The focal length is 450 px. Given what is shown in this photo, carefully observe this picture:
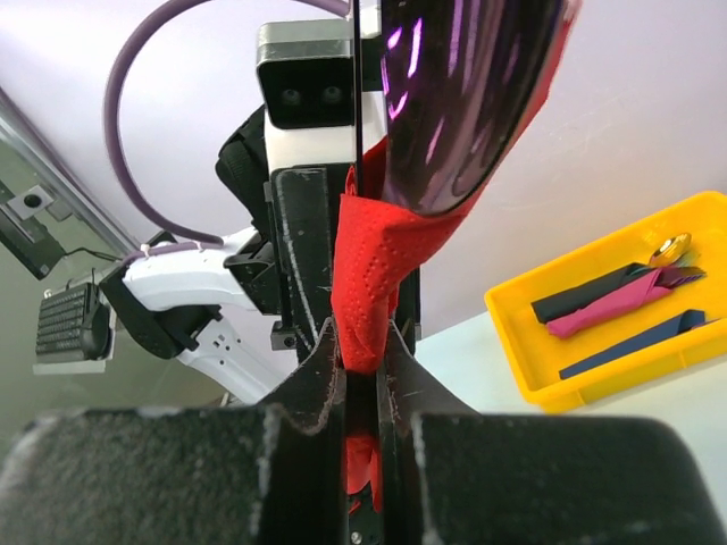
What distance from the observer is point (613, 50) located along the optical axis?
631 mm

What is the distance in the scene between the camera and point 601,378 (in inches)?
20.72

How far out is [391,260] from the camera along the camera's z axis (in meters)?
0.08

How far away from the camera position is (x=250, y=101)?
672 millimetres

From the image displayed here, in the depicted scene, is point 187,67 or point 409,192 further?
point 187,67

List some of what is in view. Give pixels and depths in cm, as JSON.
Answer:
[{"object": "red paper", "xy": [365, 294], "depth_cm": 8.7}, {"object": "spoon bowl", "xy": [466, 90], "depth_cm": 5.8}]

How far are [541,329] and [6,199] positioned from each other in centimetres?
88.2

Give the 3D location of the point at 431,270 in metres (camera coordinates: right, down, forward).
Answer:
(0.116, -0.008, 0.830)

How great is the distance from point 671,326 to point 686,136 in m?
0.33

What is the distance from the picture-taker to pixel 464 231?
0.79 meters

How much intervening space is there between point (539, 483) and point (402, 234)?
49 millimetres

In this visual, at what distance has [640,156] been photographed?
706 millimetres

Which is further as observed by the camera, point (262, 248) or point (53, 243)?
point (53, 243)

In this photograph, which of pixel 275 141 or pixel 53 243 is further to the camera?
pixel 53 243

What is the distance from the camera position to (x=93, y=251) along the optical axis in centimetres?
80.8

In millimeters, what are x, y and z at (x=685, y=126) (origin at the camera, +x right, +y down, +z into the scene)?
(491, -230, 680)

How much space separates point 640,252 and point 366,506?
22.48 inches

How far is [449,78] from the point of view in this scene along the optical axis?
58 millimetres
